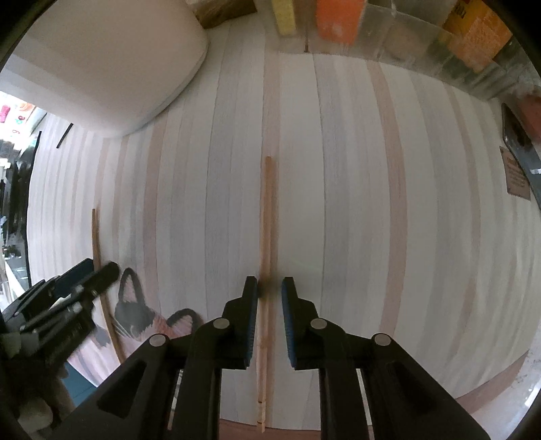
As seen in the photo, which lies farther from the camera: the point at (x=264, y=148) or the point at (x=386, y=392)?
(A) the point at (x=386, y=392) (B) the point at (x=264, y=148)
Answer: (B) the point at (x=264, y=148)
depth of the point at (x=322, y=306)
(A) 47.8 cm (B) 24.7 cm (C) 12.8 cm (D) 6.6 cm
Answer: (C) 12.8 cm
How far from the camera would you say the point at (x=273, y=302) is?
(A) 28.5 cm (B) 13.2 cm
Answer: (B) 13.2 cm
